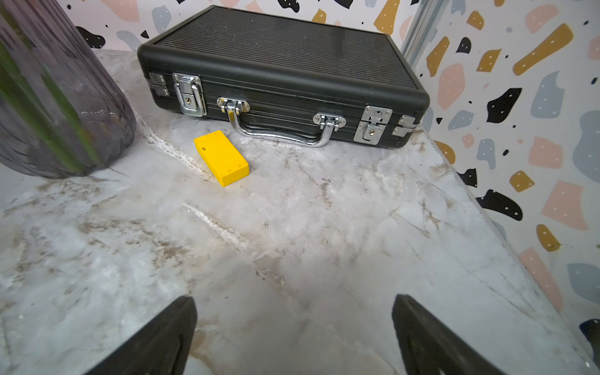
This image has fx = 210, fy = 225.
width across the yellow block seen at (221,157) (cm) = 3.1
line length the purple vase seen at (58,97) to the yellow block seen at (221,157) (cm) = 11.4
